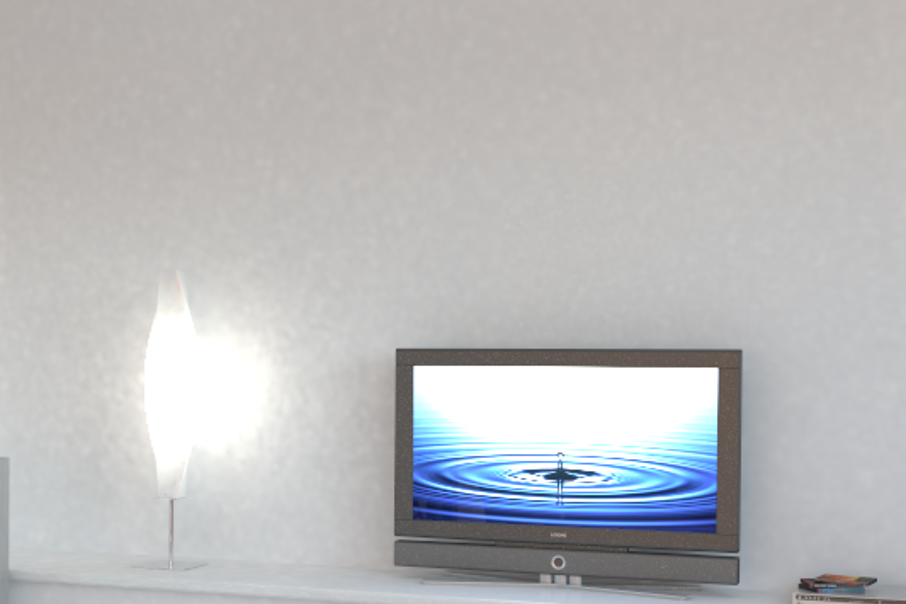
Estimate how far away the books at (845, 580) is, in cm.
543.7
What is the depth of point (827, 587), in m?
5.449
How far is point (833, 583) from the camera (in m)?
5.452
